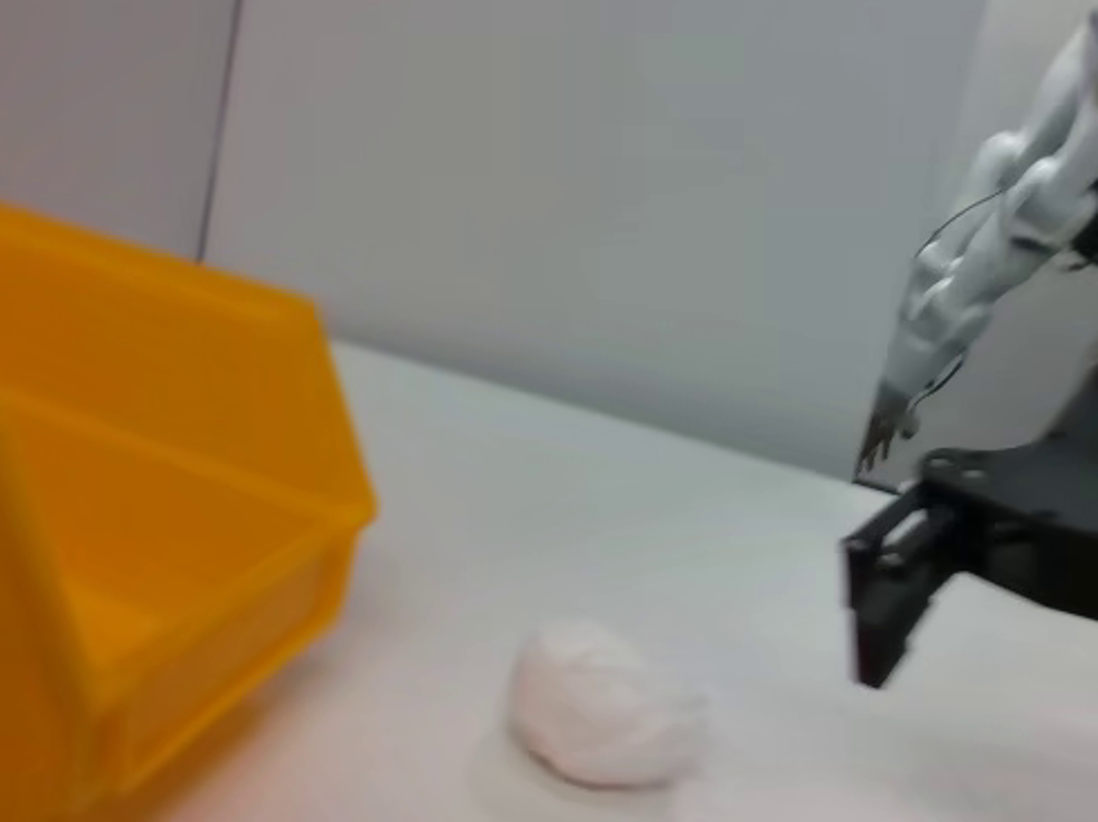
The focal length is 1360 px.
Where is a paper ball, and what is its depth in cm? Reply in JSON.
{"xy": [606, 708], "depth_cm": 40.6}
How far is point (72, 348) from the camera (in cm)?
44.2
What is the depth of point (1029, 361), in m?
2.202
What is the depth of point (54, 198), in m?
0.762
